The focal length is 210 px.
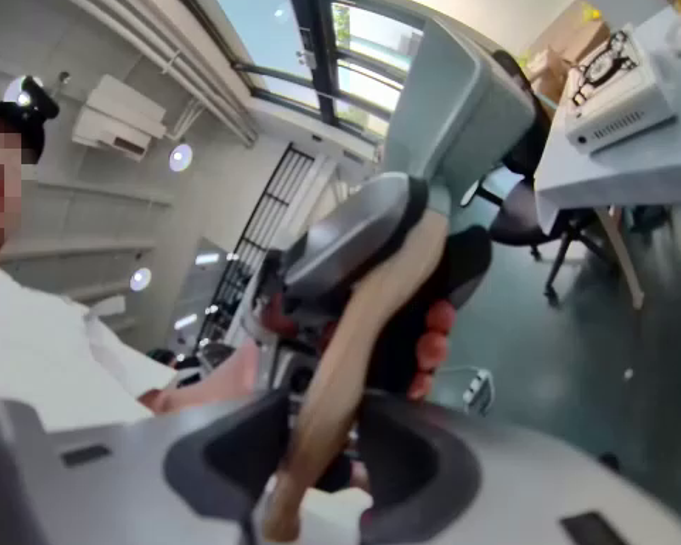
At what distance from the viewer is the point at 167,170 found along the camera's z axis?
170.53 inches

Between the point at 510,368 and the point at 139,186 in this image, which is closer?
the point at 510,368

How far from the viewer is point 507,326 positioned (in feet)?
3.717

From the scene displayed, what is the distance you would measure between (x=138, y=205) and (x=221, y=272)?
2961mm

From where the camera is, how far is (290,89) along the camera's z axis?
3241 mm

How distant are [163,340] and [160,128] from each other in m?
6.443

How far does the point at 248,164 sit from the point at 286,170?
3.584 ft

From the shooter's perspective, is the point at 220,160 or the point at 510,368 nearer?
the point at 510,368

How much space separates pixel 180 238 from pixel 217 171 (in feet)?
7.293

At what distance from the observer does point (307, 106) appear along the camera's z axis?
3622mm

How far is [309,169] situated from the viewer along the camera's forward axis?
16.716 feet

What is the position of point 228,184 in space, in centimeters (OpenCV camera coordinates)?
(-295.9, -242.4, 515.0)

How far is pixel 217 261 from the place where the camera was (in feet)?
18.583

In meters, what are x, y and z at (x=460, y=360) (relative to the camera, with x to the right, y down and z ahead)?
(0.859, 0.601, 1.352)

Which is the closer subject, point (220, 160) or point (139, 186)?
point (139, 186)

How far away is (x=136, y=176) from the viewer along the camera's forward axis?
353.3 centimetres

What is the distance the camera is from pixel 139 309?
5.502 m
